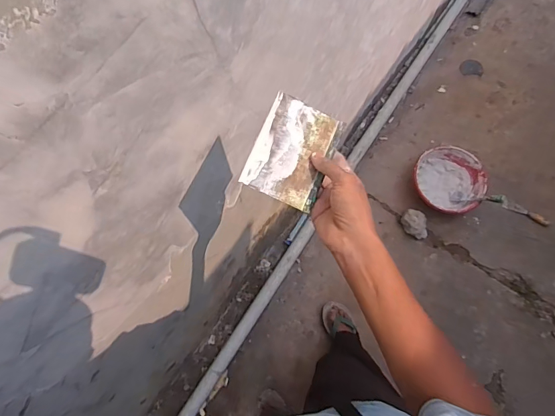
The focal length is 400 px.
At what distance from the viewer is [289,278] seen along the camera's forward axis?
1.42 metres

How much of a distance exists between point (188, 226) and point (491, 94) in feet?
4.87

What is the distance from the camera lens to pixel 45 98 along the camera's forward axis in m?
0.33

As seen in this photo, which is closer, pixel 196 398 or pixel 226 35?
pixel 226 35

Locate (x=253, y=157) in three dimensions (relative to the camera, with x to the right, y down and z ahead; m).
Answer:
(-0.027, -0.057, 0.449)

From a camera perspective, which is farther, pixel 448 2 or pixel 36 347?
pixel 448 2

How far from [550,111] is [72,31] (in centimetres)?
190.1

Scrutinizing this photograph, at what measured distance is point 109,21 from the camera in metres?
0.34

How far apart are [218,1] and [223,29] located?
3.8cm

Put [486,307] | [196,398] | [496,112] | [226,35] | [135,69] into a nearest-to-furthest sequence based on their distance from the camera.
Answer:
[135,69] → [226,35] → [196,398] → [486,307] → [496,112]

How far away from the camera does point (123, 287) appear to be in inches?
25.16

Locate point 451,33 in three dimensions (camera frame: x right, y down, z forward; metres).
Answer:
(0.758, -0.761, 1.758)

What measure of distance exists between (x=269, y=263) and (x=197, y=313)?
1.301 ft

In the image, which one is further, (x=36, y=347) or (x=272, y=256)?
(x=272, y=256)

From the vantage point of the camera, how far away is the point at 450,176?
4.968ft

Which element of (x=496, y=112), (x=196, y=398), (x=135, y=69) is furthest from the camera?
(x=496, y=112)

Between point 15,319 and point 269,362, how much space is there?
3.374 feet

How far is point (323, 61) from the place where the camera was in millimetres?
836

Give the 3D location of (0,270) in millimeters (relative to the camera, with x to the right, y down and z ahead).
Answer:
(-274, 62, 395)

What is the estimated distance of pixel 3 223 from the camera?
0.36 meters

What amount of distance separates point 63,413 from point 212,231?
42.7 centimetres

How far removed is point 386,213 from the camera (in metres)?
1.52

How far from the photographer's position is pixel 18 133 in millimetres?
328
